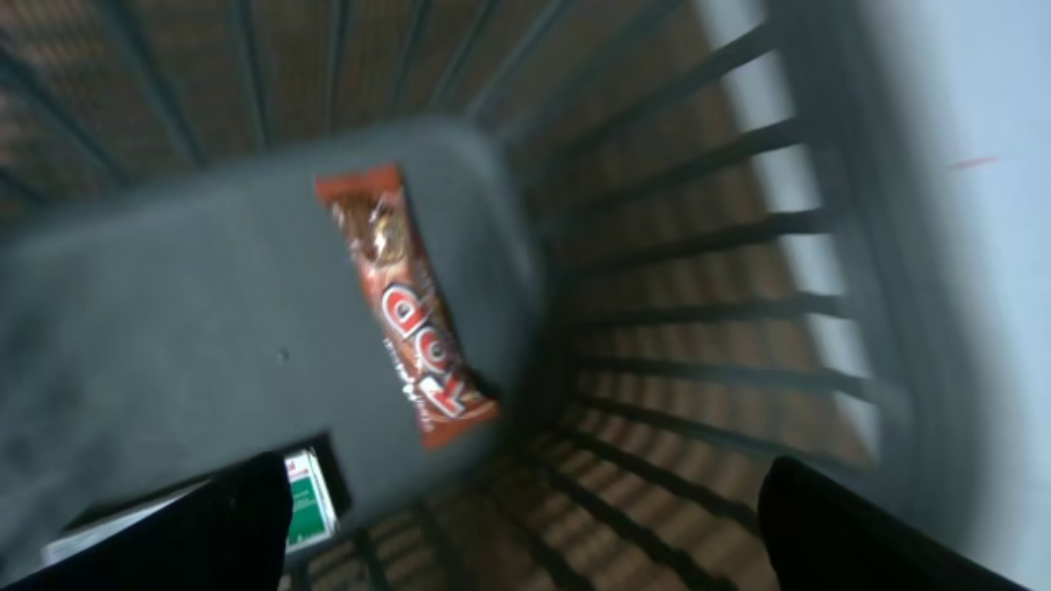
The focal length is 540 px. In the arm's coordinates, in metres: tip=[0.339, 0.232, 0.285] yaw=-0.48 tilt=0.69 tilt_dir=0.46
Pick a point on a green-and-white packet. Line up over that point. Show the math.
Green-and-white packet: pixel (304, 491)
Going straight down, the gripper lands at: (343, 379)
Error right in the picture ≈ -0.021 m
Error up in the picture ≈ -0.062 m
Picture right, in the arm's axes = (cos(yaw), sin(yaw)) = (cos(-0.48), sin(-0.48)) = (0.887, -0.462)
Picture up, in the arm's axes = (-sin(yaw), cos(yaw)) = (0.462, 0.887)
Move = error right × picture right + error up × picture up = -0.021 × (0.887, -0.462) + (-0.062) × (0.462, 0.887) = (-0.047, -0.045) m
Target = tip + move = (0.339, 0.232) + (-0.047, -0.045) = (0.292, 0.187) m
Distance to move = √((-0.047)² + (-0.045)²) = 0.065 m
Lined up before the move (within 0.02 m)? 0.065 ≥ 0.02, so no
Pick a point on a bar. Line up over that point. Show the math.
Bar: pixel (403, 304)
Going straight down, the gripper lands at: (343, 379)
Error right in the picture ≈ 0.032 m
Error up in the picture ≈ 0.047 m
Picture right, in the arm's axes = (cos(yaw), sin(yaw)) = (cos(-0.48), sin(-0.48)) = (0.887, -0.462)
Picture up, in the arm's axes = (-sin(yaw), cos(yaw)) = (0.462, 0.887)
Move = error right × picture right + error up × picture up = 0.032 × (0.887, -0.462) + 0.047 × (0.462, 0.887) = (0.050, 0.027) m
Target = tip + move = (0.339, 0.232) + (0.050, 0.027) = (0.389, 0.259) m
Distance to move = √(0.050² + 0.027²) = 0.057 m
Lined up before the move (within 0.02 m)? 0.057 ≥ 0.02, so no
